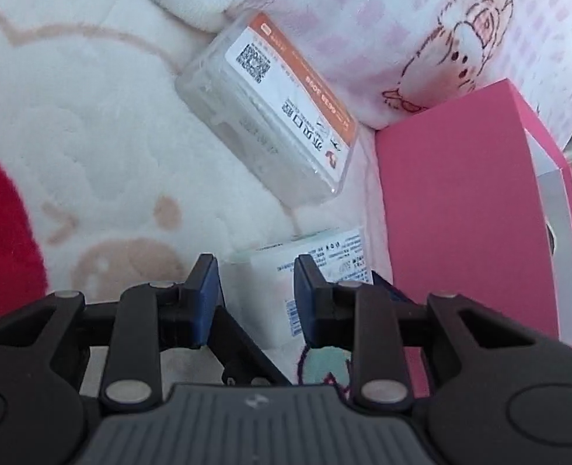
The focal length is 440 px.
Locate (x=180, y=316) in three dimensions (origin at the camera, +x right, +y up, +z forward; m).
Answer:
(-0.026, -0.022, 0.106)

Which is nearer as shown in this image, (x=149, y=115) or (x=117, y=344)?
(x=117, y=344)

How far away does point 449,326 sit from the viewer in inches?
3.40

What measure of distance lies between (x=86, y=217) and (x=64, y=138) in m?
0.029

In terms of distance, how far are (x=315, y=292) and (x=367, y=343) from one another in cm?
4.1

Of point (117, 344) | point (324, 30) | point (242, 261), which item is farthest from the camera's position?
point (324, 30)

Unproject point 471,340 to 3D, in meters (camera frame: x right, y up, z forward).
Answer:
(0.037, -0.022, 0.079)

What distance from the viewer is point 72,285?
0.433 ft

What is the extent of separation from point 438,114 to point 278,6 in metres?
0.138

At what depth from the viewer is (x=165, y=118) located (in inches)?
6.72

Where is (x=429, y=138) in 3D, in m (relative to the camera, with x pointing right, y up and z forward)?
(0.097, 0.060, 0.276)

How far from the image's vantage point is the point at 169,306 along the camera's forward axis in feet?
0.356

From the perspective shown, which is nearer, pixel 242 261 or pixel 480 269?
pixel 242 261

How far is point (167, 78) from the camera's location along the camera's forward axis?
174 millimetres

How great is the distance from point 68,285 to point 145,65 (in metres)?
0.095

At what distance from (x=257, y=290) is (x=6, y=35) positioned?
14.1cm

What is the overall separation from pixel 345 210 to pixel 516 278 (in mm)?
111

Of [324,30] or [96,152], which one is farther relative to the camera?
[324,30]

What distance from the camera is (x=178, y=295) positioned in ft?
0.369

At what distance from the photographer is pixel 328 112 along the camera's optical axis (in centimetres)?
20.8

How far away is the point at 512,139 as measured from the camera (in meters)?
0.234

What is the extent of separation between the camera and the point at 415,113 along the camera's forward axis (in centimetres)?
31.5

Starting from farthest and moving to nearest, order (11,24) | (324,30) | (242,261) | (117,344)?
(324,30)
(242,261)
(11,24)
(117,344)
